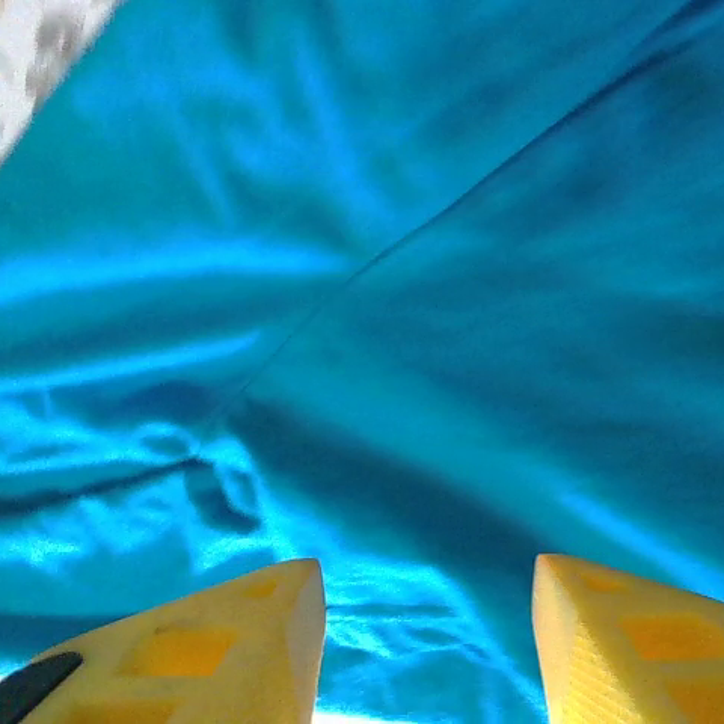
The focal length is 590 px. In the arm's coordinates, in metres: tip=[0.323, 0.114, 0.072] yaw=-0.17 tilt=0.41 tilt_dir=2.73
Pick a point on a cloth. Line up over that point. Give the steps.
Cloth: at (412, 294)
Spot straight below the gripper: (516, 437)
Offset right in the picture ≈ -0.026 m
Offset up in the picture ≈ 0.033 m
Picture right, in the arm's axes = (cos(yaw), sin(yaw)) = (cos(-0.17), sin(-0.17)) = (0.986, -0.169)
Picture up, in the arm's axes = (-sin(yaw), cos(yaw)) = (0.169, 0.986)
Move = offset right × picture right + offset up × picture up = -0.026 × (0.986, -0.169) + 0.033 × (0.169, 0.986) = (-0.020, 0.037) m
Goal = tip + move = (0.323, 0.114) + (-0.020, 0.037) = (0.303, 0.151) m
Length of the move = √((-0.020)² + 0.037²) = 0.042 m
Lined up to begin with (within 0.02 m)? 0.042 ≥ 0.02, so no
